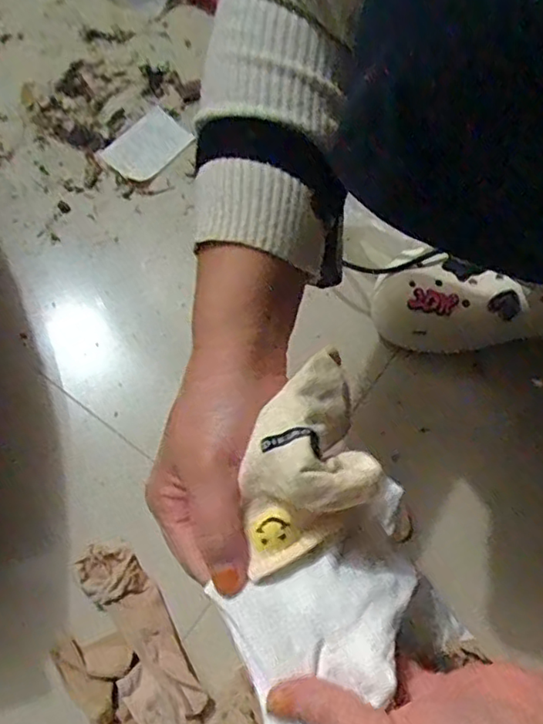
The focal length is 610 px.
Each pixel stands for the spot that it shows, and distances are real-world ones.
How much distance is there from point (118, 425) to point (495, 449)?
1.117 ft

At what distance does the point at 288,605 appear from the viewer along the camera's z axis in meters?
0.28

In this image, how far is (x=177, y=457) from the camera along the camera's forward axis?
291 mm

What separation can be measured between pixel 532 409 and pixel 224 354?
14.64 inches

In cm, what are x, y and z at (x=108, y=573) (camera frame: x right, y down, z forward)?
(-13.2, 17.2, 49.4)

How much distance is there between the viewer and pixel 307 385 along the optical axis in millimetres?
294

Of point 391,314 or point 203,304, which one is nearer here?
point 203,304

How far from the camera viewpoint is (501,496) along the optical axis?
54.4cm

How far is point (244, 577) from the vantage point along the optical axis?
0.28 metres

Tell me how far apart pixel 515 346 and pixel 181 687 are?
1.325 feet

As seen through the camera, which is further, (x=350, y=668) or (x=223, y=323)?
(x=223, y=323)

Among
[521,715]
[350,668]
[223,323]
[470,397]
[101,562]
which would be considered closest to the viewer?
[521,715]

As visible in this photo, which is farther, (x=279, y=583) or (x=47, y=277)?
(x=47, y=277)

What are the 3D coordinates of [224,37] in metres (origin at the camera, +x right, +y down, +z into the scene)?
(-0.024, -0.162, 0.312)

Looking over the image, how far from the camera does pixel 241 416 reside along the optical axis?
287mm

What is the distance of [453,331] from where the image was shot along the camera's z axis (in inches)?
22.01

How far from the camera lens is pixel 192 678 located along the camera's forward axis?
1.505 ft

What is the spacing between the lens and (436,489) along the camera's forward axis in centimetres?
54.2

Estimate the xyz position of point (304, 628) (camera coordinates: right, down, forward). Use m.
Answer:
(0.015, 0.119, 0.271)

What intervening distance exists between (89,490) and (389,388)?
0.28 m

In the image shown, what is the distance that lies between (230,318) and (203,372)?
2.9 centimetres

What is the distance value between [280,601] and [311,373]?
0.353 ft

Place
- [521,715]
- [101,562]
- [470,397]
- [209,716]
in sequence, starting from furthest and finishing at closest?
1. [470,397]
2. [101,562]
3. [209,716]
4. [521,715]
